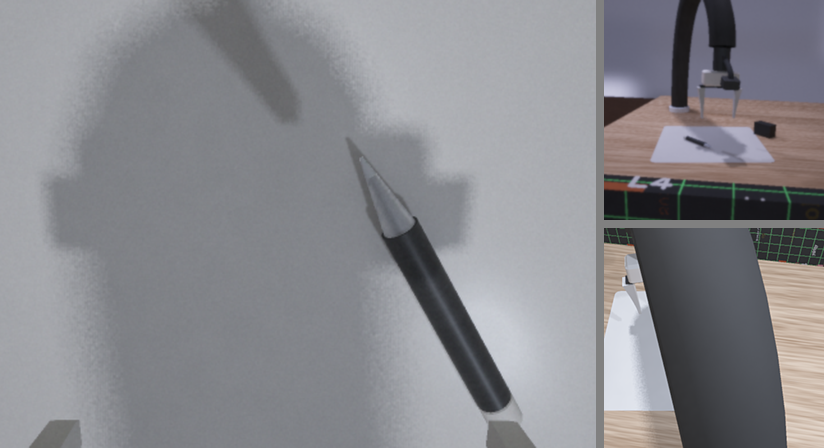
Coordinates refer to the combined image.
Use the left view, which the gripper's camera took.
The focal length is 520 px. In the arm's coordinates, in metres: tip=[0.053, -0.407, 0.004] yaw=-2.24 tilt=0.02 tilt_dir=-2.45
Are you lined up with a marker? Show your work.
Marker: at (441, 304)
Going straight down, the gripper lands at: (283, 274)
Offset right in the picture ~ 0.052 m
Offset up in the picture ~ -0.005 m
Picture right, in the arm's axes = (cos(yaw), sin(yaw)) = (cos(-2.24), sin(-2.24)) = (-0.620, -0.784)
Picture up, in the arm's axes = (-sin(yaw), cos(yaw)) = (0.784, -0.620)
Move = offset right * picture right + offset up * picture up = 0.052 * (-0.620, -0.784) + (-0.005) * (0.784, -0.620) = (-0.036, -0.038) m
New position = tip + move = (0.053, -0.407) + (-0.036, -0.038) = (0.017, -0.445) m
Length of the move = sqrt((-0.036)**2 + (-0.038)**2) = 0.052 m
Lined up (within 0.02 m)? 0.052 >= 0.02, so no
